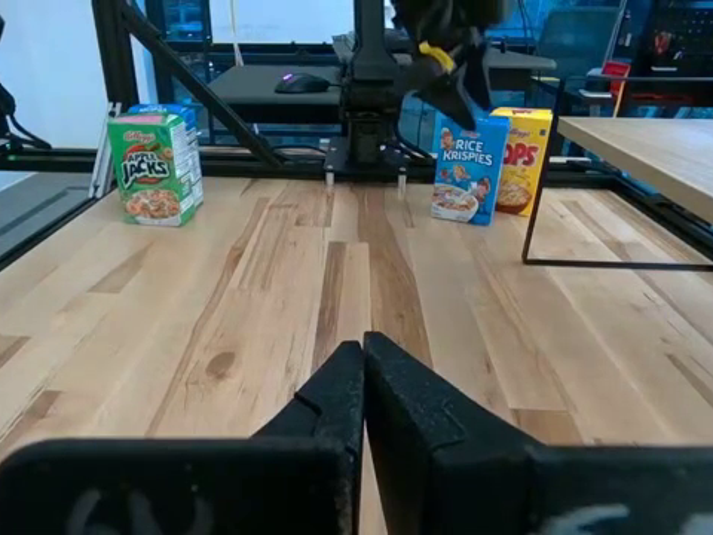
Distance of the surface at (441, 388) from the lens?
7.6cm
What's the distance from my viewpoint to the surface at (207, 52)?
320.0cm
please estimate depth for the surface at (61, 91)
304.9cm
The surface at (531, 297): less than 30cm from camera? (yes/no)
No
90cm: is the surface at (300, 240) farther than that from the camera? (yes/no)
No
